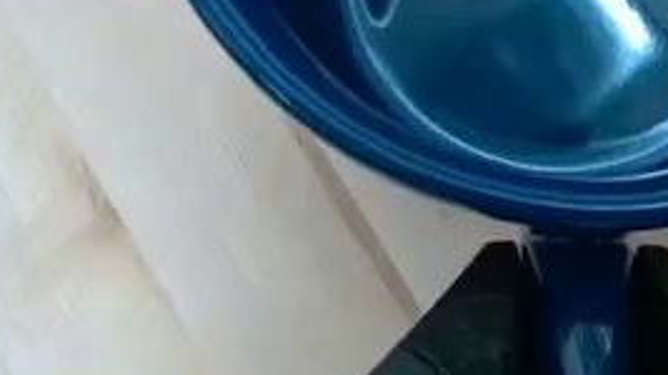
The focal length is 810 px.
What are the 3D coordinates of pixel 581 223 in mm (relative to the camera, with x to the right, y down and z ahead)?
(22, 3, 70)

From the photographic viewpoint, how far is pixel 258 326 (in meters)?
0.17

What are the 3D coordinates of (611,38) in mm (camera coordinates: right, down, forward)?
(42, -23, 117)

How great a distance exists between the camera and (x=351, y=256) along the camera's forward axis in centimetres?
16.4

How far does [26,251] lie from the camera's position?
7.09 inches

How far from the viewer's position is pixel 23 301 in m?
0.18

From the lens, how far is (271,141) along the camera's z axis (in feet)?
0.56

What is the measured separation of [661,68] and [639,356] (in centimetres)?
5.1

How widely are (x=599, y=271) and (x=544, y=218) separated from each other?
0.77 inches

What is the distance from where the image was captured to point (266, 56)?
0.08 meters

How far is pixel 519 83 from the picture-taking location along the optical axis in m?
0.12

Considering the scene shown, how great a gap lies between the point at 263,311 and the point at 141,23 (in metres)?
0.07

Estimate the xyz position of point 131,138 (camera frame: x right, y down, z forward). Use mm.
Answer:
(-40, -10, 176)

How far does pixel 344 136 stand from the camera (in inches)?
2.95

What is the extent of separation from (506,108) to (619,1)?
0.02 meters

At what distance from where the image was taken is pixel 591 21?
0.387 feet

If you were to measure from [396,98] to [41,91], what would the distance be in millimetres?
90
